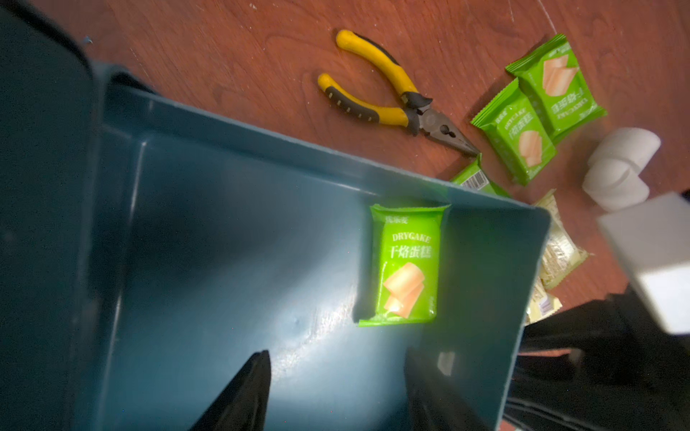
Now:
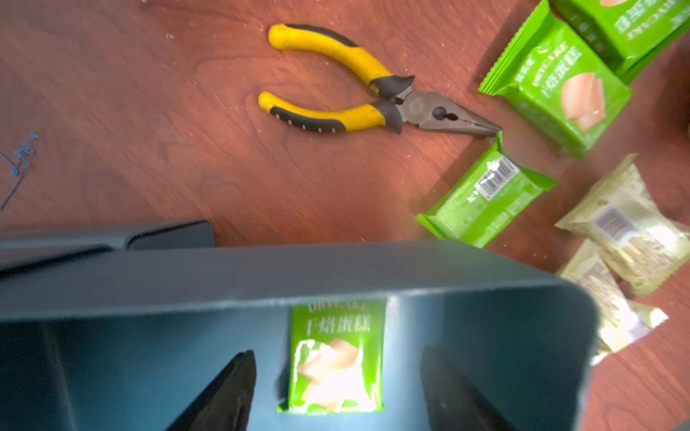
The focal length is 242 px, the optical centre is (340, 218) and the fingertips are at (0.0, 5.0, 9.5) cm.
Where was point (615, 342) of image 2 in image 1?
[532, 315]
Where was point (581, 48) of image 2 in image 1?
[532, 115]
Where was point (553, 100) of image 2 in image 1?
[515, 141]
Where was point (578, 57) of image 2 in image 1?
[530, 119]
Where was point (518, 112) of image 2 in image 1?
[491, 146]
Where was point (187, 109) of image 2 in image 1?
[250, 66]
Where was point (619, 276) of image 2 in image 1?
[539, 271]
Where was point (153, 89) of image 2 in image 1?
[224, 40]
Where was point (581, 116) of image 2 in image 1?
[528, 156]
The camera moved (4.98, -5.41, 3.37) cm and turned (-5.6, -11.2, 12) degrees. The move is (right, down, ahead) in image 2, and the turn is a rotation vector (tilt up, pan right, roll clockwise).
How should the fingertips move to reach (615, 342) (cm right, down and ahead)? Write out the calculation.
Match in image 1: (532, 315)
Lens distortion: small
With the camera's turn undone = (532, 315) rotated by (5.6, 11.2, -12) degrees = (635, 252)
Shift in y = 252 - 342 = -90 px
Pixels from centre = 252 - 218 = 34 px
Depth = (focal length * move down - pixels from centre * move ahead) / shift = (242 * (-5.41) - 34 * 3.37) / (-90) = (-1309.22 - 114.58) / (-90) = -1423.8 / (-90) = 15.8 cm
Right of the camera: about 18.1 cm
Down from the camera: about 7.6 cm
From the fingertips = (right, down, depth) - fingertips = (18.1, 7.6, 15.8) - (0.0, 5.0, 9.5) = (18.1, 2.6, 6.3) cm
Between the fingers? no
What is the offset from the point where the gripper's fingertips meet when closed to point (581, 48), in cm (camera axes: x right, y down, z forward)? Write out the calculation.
Match in image 1: (532, 115)
Lens distortion: small
With the camera's turn undone = (532, 115) rotated by (5.6, 11.2, -12) degrees = (603, 6)
Shift in y = 6 - 48 = -42 px
Pixels from centre = 6 - 218 = -212 px
Depth = (focal length * move down - pixels from centre * move ahead) / shift = (242 * (-5.41) - (-212) * 3.37) / (-42) = (-1309.22 - (-714.44)) / (-42) = -594.78 / (-42) = 14.2 cm
Right of the camera: about 14.2 cm
Down from the camera: about -9.4 cm
From the fingertips = (right, down, depth) - fingertips = (14.2, -9.4, 14.2) - (0.0, 5.0, 9.5) = (14.2, -14.4, 4.7) cm
Between the fingers? no
